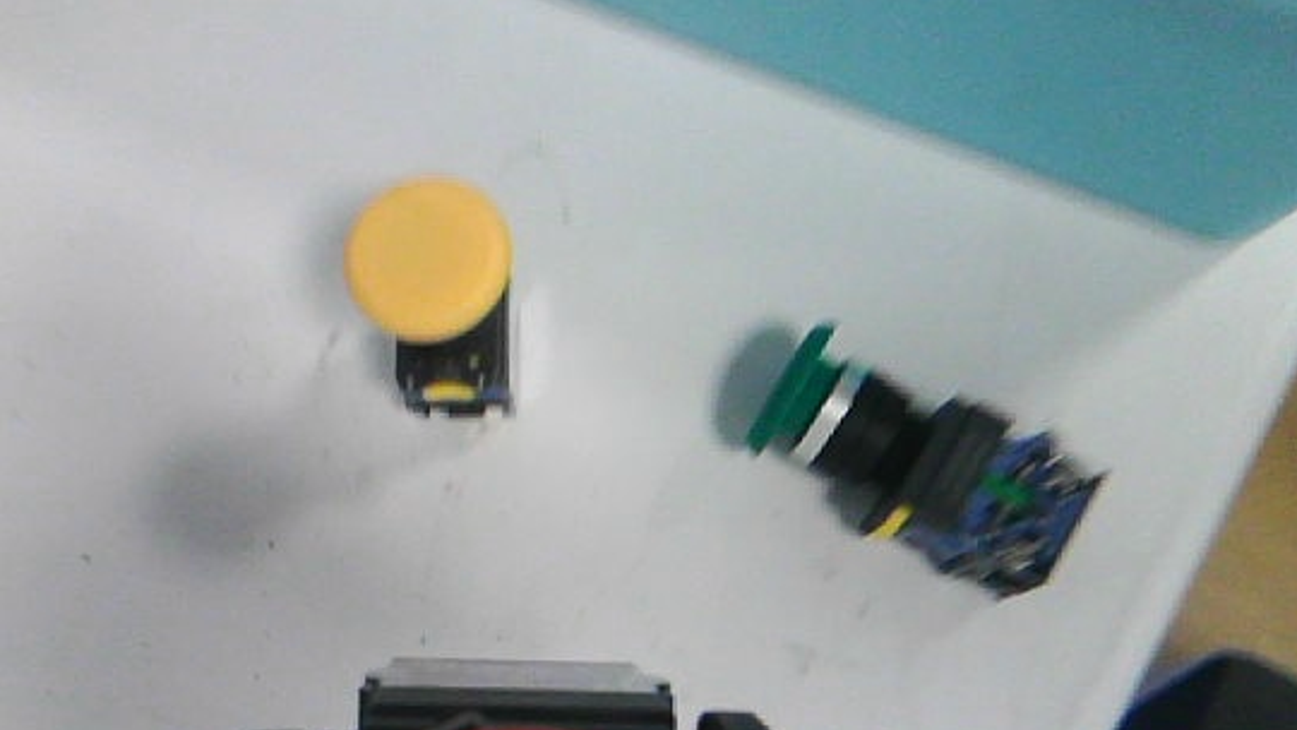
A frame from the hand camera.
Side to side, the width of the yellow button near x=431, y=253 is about 3.6 cm.
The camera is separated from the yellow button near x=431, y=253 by 25.7 cm.
